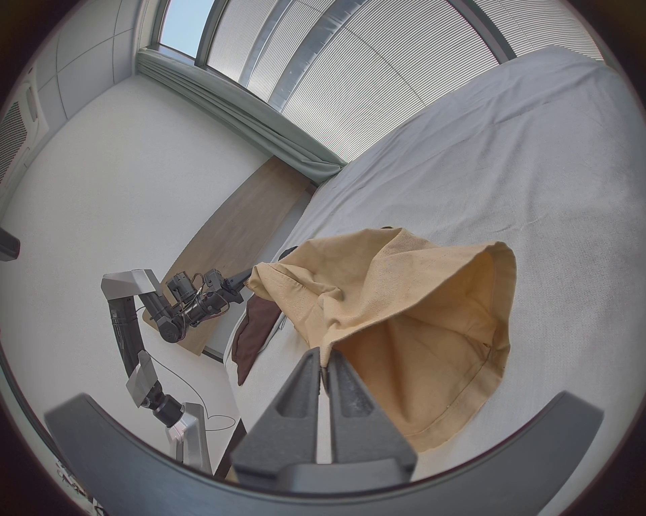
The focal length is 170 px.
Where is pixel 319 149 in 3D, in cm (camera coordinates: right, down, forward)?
(-2.4, -79.2, 114.7)

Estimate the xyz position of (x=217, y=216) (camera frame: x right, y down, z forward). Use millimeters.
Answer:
(-659, -261, 981)

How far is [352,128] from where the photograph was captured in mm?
1024

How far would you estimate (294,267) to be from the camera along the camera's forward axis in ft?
0.992

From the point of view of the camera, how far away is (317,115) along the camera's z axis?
101.4 cm

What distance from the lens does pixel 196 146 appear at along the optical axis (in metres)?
0.991

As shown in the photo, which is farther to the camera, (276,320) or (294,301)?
(276,320)

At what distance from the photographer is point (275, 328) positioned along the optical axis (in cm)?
47.9

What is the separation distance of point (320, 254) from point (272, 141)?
50.28 inches

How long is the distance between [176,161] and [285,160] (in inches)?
31.85

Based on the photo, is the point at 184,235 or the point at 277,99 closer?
the point at 184,235

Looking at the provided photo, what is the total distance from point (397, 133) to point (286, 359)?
1049 millimetres

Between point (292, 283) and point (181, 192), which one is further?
point (181, 192)

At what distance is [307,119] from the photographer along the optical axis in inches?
41.43

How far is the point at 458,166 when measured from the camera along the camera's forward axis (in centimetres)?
26.6

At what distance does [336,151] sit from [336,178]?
0.275m

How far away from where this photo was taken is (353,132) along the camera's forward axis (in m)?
1.047

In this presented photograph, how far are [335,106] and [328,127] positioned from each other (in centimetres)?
16.0

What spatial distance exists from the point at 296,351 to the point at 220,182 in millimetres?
1217

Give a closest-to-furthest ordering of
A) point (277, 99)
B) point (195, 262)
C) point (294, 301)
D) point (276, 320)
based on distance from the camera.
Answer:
point (294, 301) → point (276, 320) → point (195, 262) → point (277, 99)

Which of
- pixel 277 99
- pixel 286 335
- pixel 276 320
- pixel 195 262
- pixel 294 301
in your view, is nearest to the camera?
pixel 294 301

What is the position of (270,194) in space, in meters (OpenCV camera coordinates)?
(-0.380, -0.464, 1.206)

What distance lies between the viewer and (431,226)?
25.3 cm
